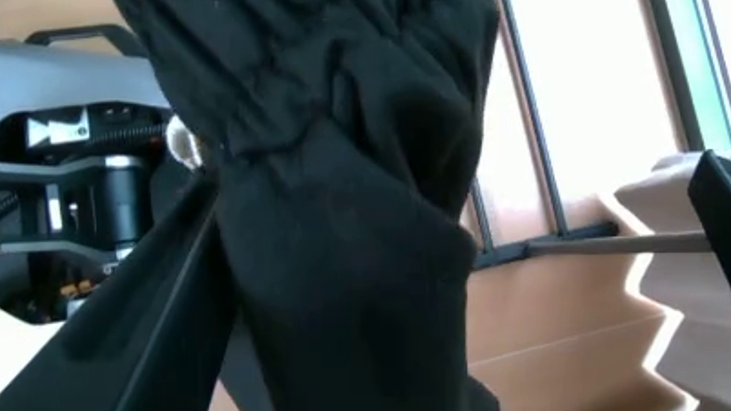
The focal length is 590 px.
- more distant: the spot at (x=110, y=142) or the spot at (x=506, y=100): The spot at (x=506, y=100)
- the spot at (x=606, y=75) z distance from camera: 1.26 m
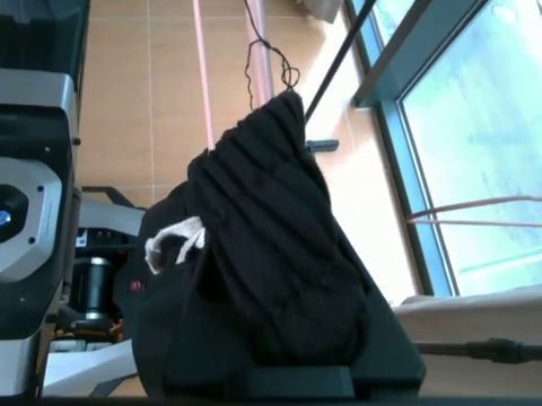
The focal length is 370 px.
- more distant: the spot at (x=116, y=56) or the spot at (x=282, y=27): The spot at (x=282, y=27)
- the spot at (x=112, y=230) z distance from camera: 1.10 m
